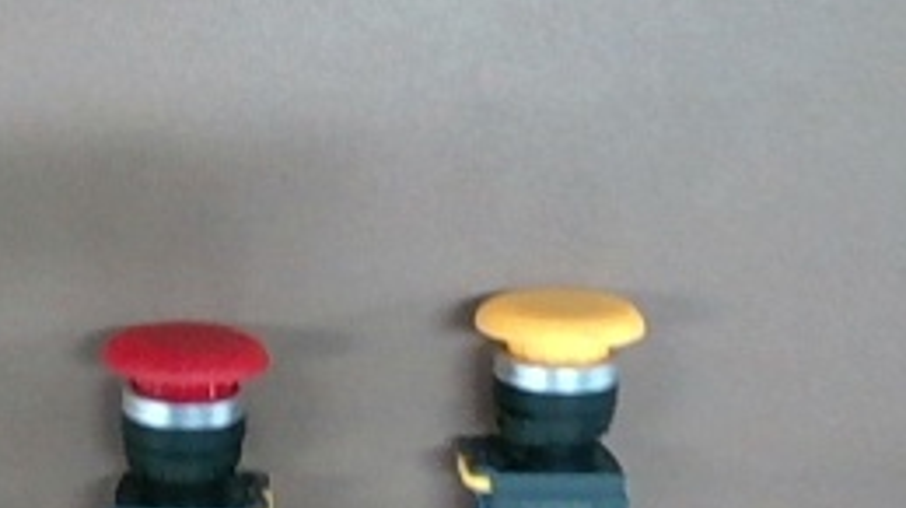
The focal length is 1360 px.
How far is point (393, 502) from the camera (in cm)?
34.5
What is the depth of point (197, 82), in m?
0.32
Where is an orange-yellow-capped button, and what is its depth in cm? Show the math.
Position in the image: (547, 324)
Endpoints: (477, 327), (645, 327)
Span in pixels = 645 - 477 = 168 px
Real span ≈ 3.8 cm
Distance = focal length · real span / span in pixels = 1360 · 3.8 / 168 = 30.8 cm
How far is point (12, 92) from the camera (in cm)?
31.5
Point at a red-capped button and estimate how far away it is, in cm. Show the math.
Position in the image: (173, 359)
Endpoints: (106, 362), (267, 362)
Span in pixels = 267 - 106 = 161 px
Real span ≈ 3.6 cm
Distance = focal length · real span / span in pixels = 1360 · 3.6 / 161 = 30.4 cm
